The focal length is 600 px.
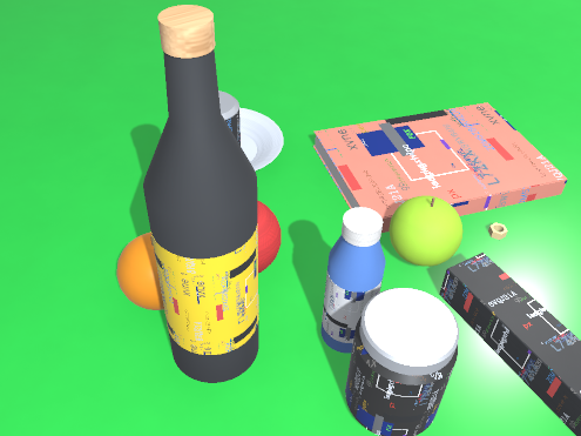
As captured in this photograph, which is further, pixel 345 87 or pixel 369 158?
pixel 345 87

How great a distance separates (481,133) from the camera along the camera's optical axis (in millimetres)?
744

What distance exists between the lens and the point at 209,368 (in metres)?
0.49

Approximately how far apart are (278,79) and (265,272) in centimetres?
37.6

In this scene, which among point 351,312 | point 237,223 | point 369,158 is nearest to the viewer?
point 237,223

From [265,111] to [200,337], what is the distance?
422 mm

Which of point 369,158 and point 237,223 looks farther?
point 369,158

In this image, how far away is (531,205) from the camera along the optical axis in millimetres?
681

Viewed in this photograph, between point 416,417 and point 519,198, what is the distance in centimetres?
33.1

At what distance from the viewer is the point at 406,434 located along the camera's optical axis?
0.46 meters

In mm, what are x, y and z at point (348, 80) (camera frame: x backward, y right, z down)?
(-874, 84, -200)

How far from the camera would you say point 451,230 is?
0.57 m

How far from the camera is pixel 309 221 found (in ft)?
2.13

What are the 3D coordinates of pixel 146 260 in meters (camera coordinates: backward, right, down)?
(-0.515, -0.124, 0.036)

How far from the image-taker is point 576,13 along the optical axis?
1.07 m

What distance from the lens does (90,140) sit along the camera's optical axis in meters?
0.75

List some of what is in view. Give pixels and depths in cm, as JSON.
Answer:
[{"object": "box", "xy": [552, 361], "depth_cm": 48.3}, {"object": "bottle", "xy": [202, 210], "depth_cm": 37.4}, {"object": "jar", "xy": [400, 362], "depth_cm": 40.4}]

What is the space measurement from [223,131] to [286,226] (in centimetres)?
28.4
